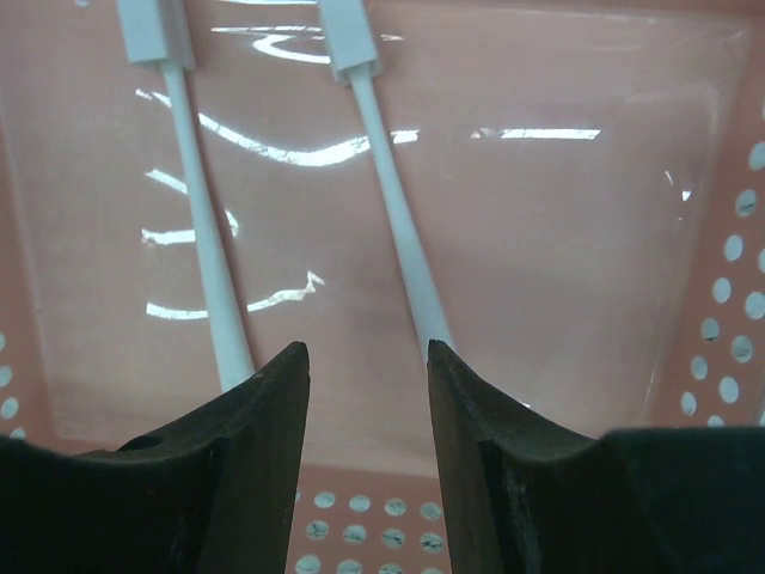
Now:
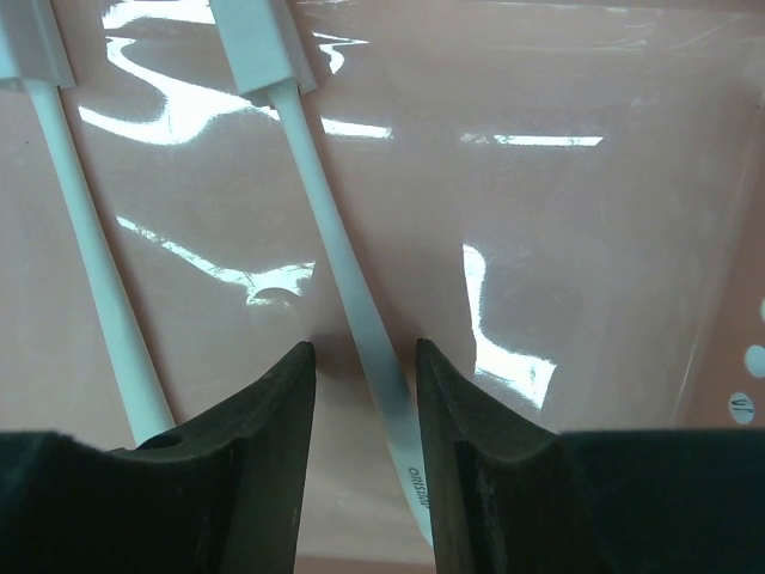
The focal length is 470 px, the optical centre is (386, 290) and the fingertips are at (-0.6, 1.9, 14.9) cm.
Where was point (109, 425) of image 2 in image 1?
[192, 379]
